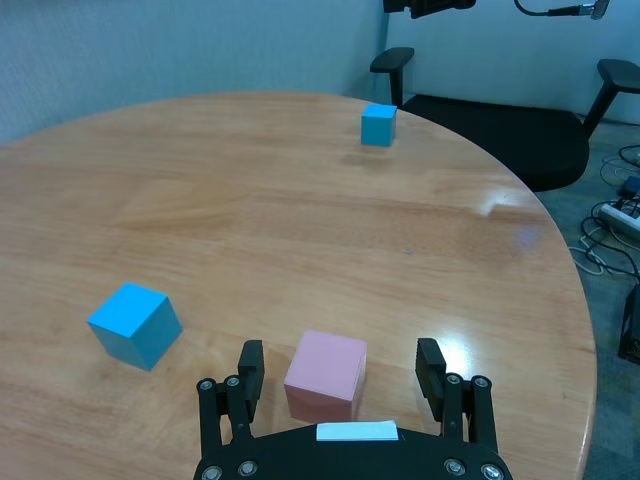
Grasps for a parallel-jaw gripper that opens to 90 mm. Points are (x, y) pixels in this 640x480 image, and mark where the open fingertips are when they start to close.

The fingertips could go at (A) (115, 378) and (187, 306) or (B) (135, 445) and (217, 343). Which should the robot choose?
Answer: A

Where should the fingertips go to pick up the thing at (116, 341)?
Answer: [[99, 378], [178, 298]]

